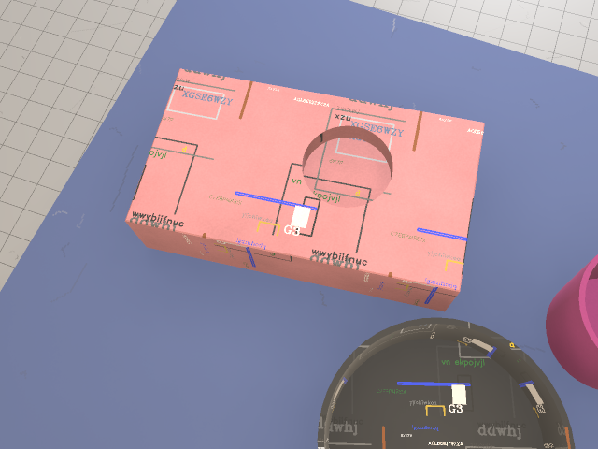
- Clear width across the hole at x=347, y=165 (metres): 0.036
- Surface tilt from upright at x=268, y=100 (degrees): 90
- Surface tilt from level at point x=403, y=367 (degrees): 0
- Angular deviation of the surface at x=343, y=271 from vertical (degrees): 1
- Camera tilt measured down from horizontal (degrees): 69
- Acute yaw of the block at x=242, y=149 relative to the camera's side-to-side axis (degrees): 13
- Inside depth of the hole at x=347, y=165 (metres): 0.010
